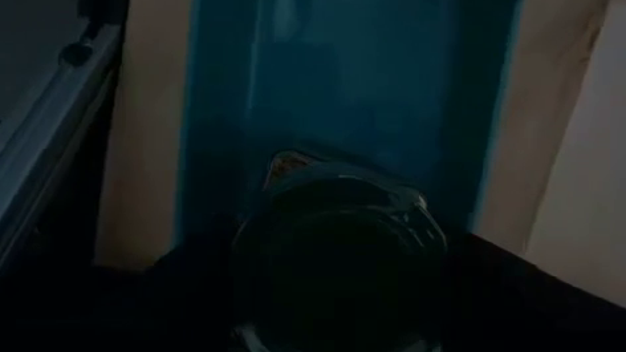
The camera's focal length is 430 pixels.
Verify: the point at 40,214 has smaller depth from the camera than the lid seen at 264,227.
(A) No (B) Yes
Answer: A
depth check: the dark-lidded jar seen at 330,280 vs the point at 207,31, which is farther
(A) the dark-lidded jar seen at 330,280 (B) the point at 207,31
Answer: B
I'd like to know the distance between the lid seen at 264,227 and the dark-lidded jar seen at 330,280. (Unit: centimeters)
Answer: 1.6 cm
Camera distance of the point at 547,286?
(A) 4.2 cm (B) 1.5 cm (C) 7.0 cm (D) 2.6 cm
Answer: C
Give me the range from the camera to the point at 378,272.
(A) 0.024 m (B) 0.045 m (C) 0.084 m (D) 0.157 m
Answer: C
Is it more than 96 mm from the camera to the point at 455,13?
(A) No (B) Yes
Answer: B
